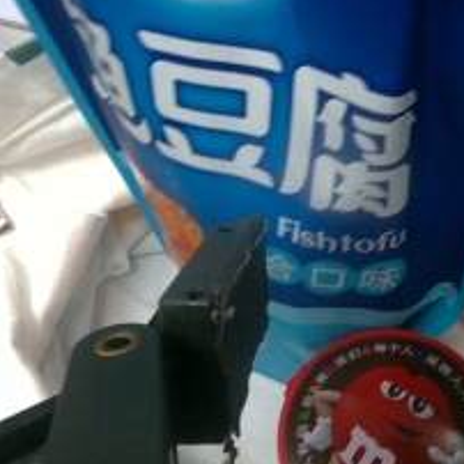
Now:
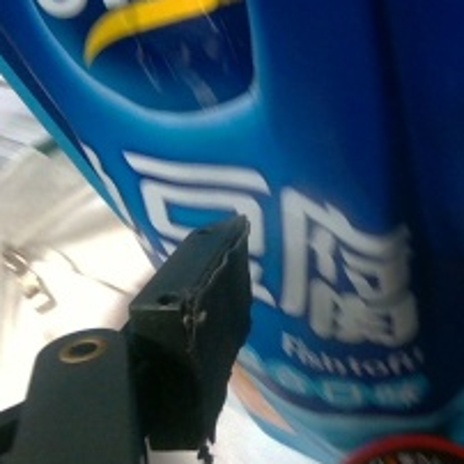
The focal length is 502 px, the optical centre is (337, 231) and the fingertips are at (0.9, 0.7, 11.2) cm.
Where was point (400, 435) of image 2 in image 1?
[373, 326]
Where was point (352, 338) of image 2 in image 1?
[348, 207]
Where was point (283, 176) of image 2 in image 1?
[300, 53]
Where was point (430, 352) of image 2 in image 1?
[411, 236]
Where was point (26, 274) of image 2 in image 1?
out of view
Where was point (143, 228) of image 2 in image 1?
[146, 114]
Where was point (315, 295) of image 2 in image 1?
[318, 169]
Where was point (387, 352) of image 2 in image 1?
[373, 233]
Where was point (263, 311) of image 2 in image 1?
[260, 195]
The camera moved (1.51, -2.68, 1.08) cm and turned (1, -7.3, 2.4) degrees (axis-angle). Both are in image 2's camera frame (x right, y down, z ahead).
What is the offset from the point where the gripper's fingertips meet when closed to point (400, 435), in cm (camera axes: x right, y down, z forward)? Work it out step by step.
In image 1: (373, 326)
Lens distortion: small
With the camera's turn undone = (373, 326) rotated by (-1, 7.3, -2.4) degrees = (443, 334)
Disparity in y = 334 − 435 = -101 px
Pixels from centre = 334 − 231 = 103 px
Depth = (focal length × move down − pixels from centre × move ahead) ÷ disparity = (502 × (-2.68) − 103 × 1.08) ÷ (-101) = (-1345.36 − 111.24) ÷ (-101) = -1456.6 ÷ (-101) = 14.4 cm
Right of the camera = (x − centre x) × depth ÷ focal length = (400 − 337) × 14.4 ÷ 502 = 1.8 cm
Down from the camera = (y − centre y) × depth ÷ focal length = (435 − 231) × 14.4 ÷ 502 = 5.9 cm
Offset = (right, down, depth) − fingertips = (1.8, 5.9, 14.4) − (0.9, 0.7, 11.2) = (0.9, 5.2, 3.2) cm
Is that point where the fingertips would close? no
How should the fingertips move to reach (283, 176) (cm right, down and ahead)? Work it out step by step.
In image 1: (300, 53)
Lens distortion: small
With the camera's turn undone = (300, 53) rotated by (-1, 7.3, -2.4) degrees = (357, 64)
Disparity in y = 64 − 176 = -112 px
Pixels from centre = 64 − 231 = -167 px
Depth = (focal length × move down − pixels from centre × move ahead) ÷ disparity = (502 × (-2.68) − (-167) × 1.08) ÷ (-112) = (-1345.36 − (-180.36)) ÷ (-112) = -1165 ÷ (-112) = 10.4 cm
Right of the camera = (x − centre x) × depth ÷ focal length = (283 − 337) × 10.4 ÷ 502 = -1.1 cm
Down from the camera = (y − centre y) × depth ÷ focal length = (176 − 231) × 10.4 ÷ 502 = -1.1 cm
Offset = (right, down, depth) − fingertips = (-1.1, -1.1, 10.4) − (0.9, 0.7, 11.2) = (-2.0, -1.8, -0.8) cm
Is that point where the fingertips would close? no
